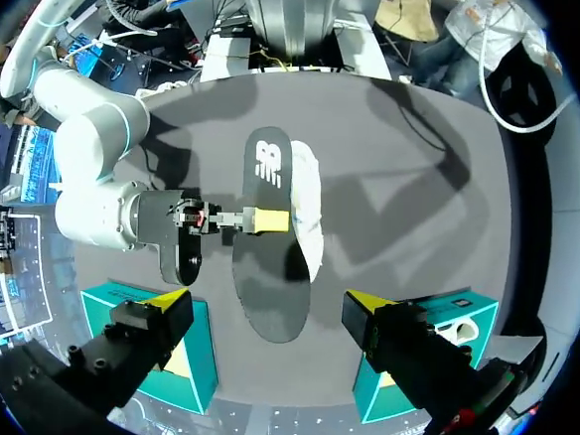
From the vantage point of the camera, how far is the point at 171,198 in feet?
0.664

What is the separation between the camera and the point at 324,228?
0.466 m

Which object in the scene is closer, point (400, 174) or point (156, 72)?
point (400, 174)

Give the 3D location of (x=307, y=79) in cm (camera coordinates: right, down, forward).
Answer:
(5.2, -36.7, 47.5)

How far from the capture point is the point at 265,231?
0.747 feet

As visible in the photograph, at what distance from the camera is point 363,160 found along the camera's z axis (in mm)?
467

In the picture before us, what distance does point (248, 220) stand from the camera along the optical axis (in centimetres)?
21.6

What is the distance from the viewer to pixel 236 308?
1.524 feet

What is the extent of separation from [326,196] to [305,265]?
263mm

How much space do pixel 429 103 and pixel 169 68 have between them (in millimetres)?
1938

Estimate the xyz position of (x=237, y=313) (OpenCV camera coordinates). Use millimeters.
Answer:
(-124, 234, 464)

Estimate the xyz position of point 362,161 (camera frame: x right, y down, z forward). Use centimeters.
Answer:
(17.4, -13.3, 46.7)

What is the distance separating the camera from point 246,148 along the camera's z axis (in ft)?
0.808

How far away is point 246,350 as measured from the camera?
46.0 cm

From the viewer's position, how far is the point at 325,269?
1.518 ft

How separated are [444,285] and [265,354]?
522 millimetres

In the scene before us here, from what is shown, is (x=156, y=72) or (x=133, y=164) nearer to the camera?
(x=133, y=164)

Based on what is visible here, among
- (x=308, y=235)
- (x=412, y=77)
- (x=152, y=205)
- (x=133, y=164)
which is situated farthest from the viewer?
(x=412, y=77)

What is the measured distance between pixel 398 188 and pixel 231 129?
435mm

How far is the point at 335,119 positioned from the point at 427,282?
1.587 feet

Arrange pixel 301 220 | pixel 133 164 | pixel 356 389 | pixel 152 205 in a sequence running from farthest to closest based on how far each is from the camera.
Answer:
1. pixel 133 164
2. pixel 356 389
3. pixel 301 220
4. pixel 152 205

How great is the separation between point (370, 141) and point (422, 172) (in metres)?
0.162

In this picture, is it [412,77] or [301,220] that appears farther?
[412,77]
